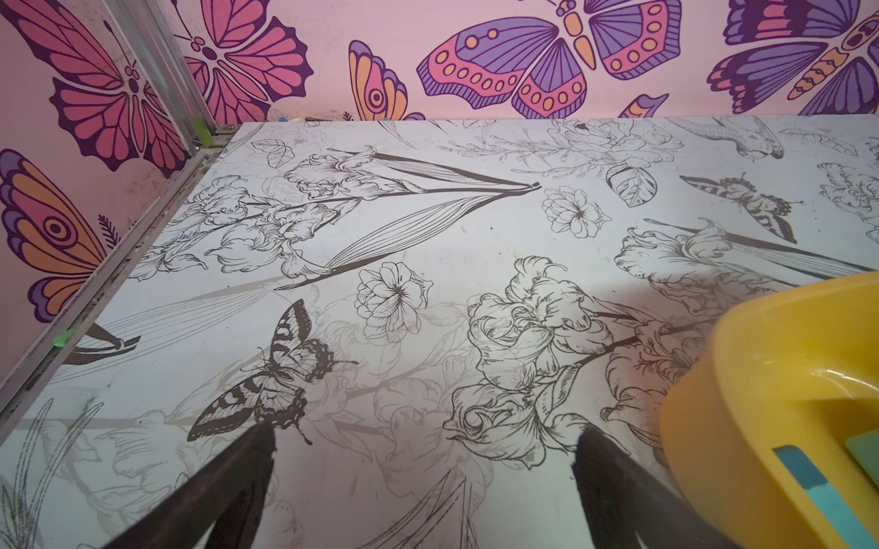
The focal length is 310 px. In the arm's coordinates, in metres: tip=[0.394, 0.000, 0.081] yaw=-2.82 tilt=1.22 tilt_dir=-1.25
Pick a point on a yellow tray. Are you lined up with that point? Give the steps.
Yellow tray: at (783, 384)
Spot straight below the gripper: (429, 491)
Offset right in the picture: about 0.197 m
Offset up in the picture: about 0.043 m
Picture right, in the arm's axes = (cos(yaw), sin(yaw)) = (cos(-2.82), sin(-2.82)) = (-0.949, -0.316)
Picture up, in the arm's axes = (-sin(yaw), cos(yaw)) = (0.316, -0.949)
Move = offset right * picture right + offset up * picture up = 0.197 * (-0.949, -0.316) + 0.043 * (0.316, -0.949) = (-0.173, -0.103) m
Goal = tip + move = (0.394, 0.000) + (-0.173, -0.103) = (0.221, -0.103) m
Distance to move = sqrt((-0.173)^2 + (-0.103)^2) = 0.201 m
Lined up (within 0.02 m)? 0.201 >= 0.02, so no
